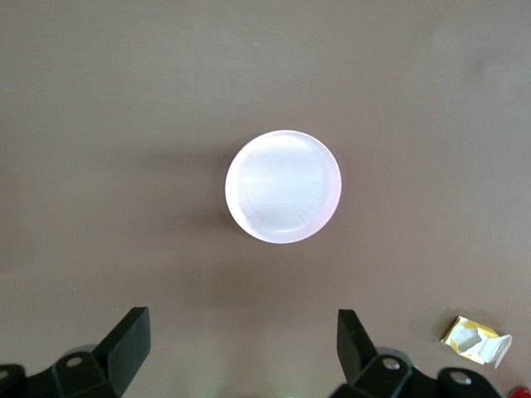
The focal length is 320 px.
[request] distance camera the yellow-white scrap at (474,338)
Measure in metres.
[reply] That's 0.647 m.
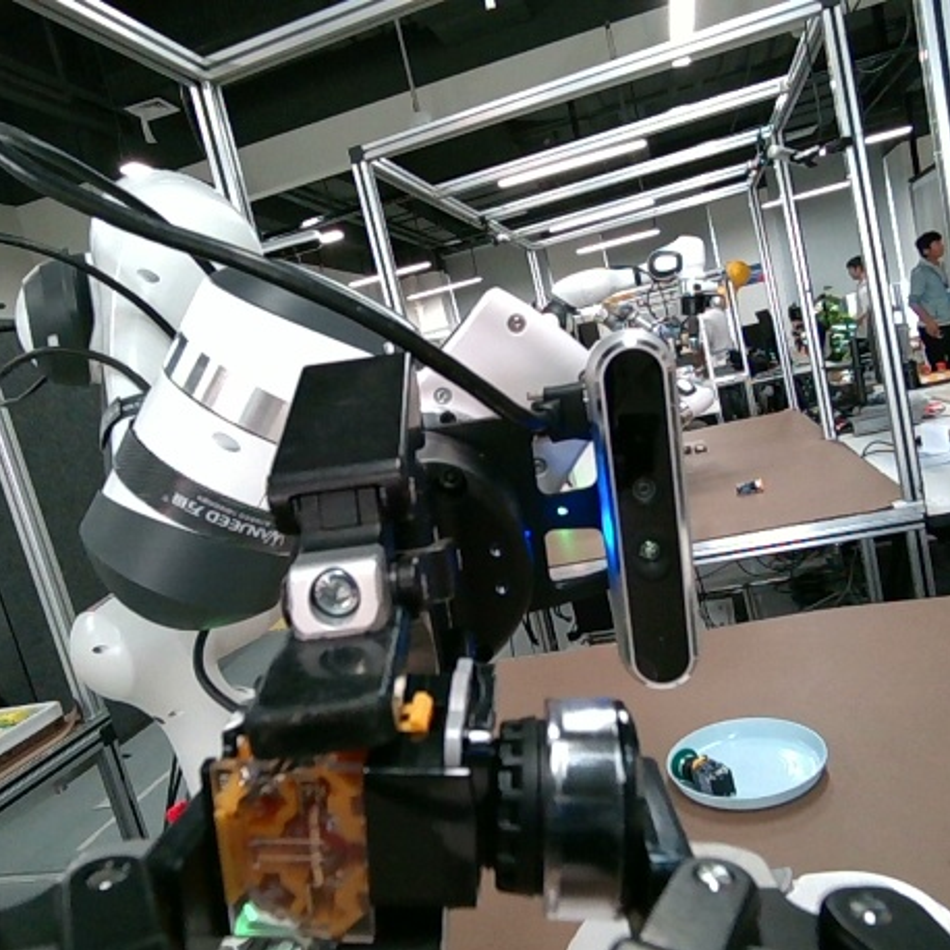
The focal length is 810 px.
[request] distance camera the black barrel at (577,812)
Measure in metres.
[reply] That's 0.124 m.
